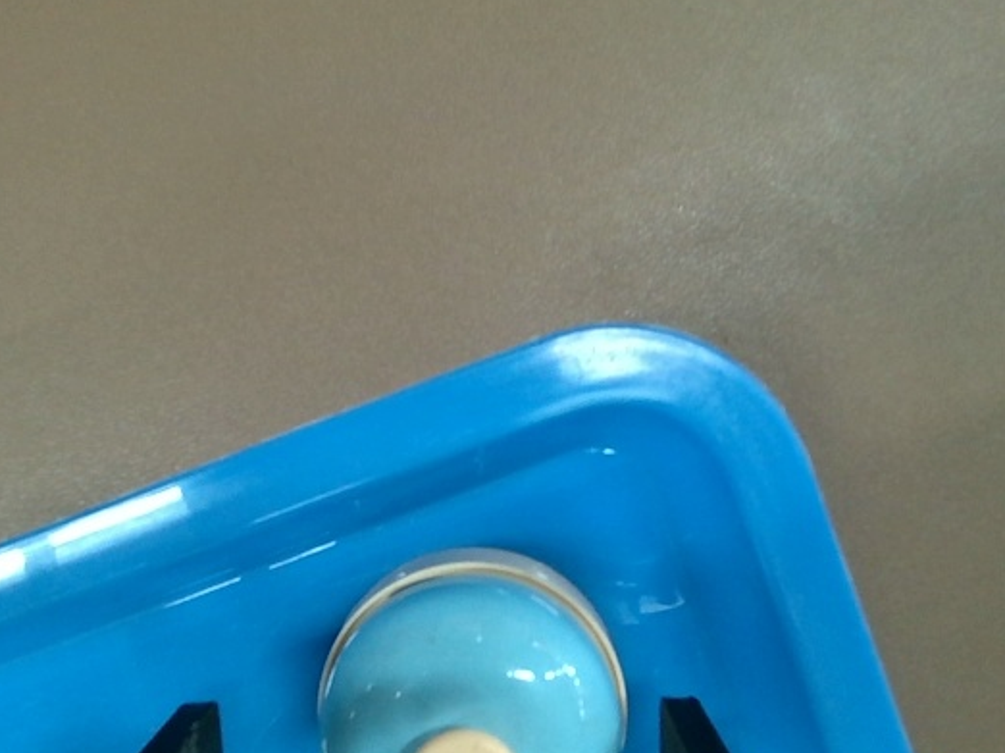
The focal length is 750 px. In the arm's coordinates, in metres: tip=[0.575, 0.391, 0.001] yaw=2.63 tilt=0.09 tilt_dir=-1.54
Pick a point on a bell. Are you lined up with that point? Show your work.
Bell: at (468, 719)
Where the gripper would land: (440, 713)
Gap right in the image ≈ 0.009 m
Gap up in the image ≈ 0.013 m
Image right, in the arm's axes = (cos(yaw), sin(yaw)) = (cos(2.63), sin(2.63)) = (-0.872, 0.490)
Image up, in the arm's axes = (-sin(yaw), cos(yaw)) = (-0.490, -0.872)
Move = gap right × image right + gap up × image up = 0.009 × (-0.872, 0.490) + 0.013 × (-0.490, -0.872) = (-0.014, -0.007) m
Target = tip + move = (0.575, 0.391) + (-0.014, -0.007) = (0.561, 0.384) m
Distance to move = √((-0.014)² + (-0.007)²) = 0.016 m
Lined up (within 0.02 m)? 0.016 < 0.02, so yes
